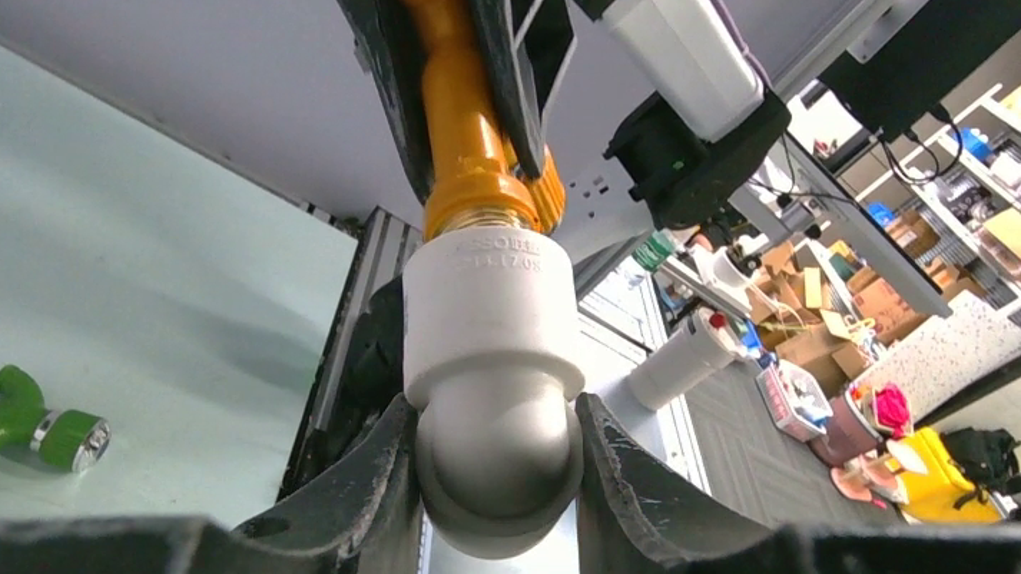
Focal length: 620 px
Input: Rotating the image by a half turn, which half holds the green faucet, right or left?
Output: right
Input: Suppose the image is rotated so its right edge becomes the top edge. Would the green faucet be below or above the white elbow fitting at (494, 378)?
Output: below
